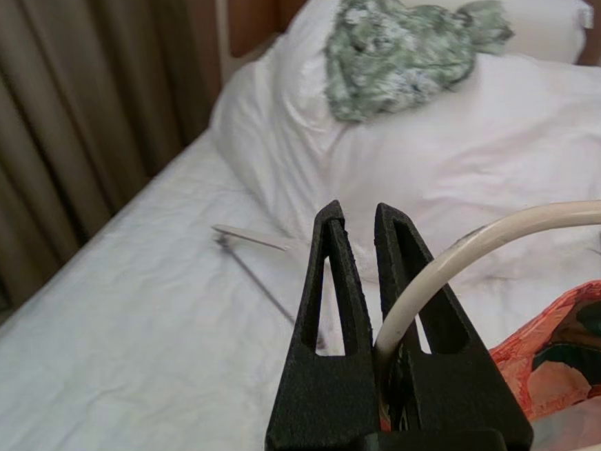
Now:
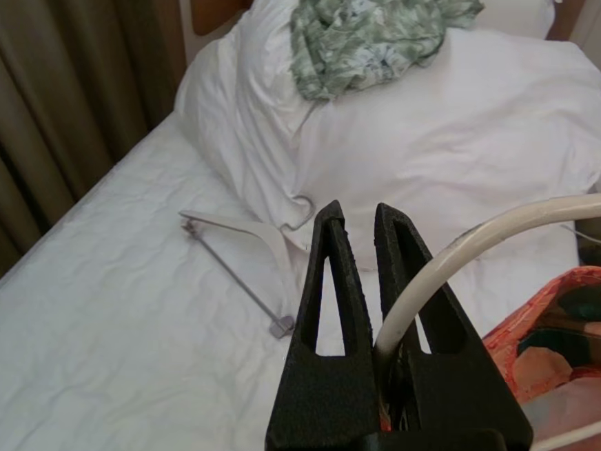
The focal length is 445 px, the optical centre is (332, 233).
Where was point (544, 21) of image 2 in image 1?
[573, 46]
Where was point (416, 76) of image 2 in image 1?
[446, 100]
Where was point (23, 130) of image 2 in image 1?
[67, 145]
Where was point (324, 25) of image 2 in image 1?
[358, 50]
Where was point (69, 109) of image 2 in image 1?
[110, 125]
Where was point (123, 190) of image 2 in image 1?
[160, 204]
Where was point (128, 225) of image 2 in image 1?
[164, 238]
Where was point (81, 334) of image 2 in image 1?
[119, 340]
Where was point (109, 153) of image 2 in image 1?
[145, 169]
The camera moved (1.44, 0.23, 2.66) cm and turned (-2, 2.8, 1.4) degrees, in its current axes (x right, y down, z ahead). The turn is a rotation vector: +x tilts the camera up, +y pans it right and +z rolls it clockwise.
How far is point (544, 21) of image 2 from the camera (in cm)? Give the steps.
Same point in image 1: (573, 46)
Lens distortion: small
Corrected for the turn = (573, 46) rotated by (2, -2.8, -1.4) degrees = (544, 27)
Parallax in y = 27 - 21 = 6 px, too small to triangulate
Estimated depth: about 122.1 cm
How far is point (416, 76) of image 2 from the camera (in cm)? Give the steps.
Same point in image 1: (446, 100)
Lens distortion: small
Corrected for the turn = (446, 100) rotated by (2, -2.8, -1.4) degrees = (421, 82)
Parallax in y = 82 - 76 = 6 px, too small to triangulate
Estimated depth: about 89.2 cm
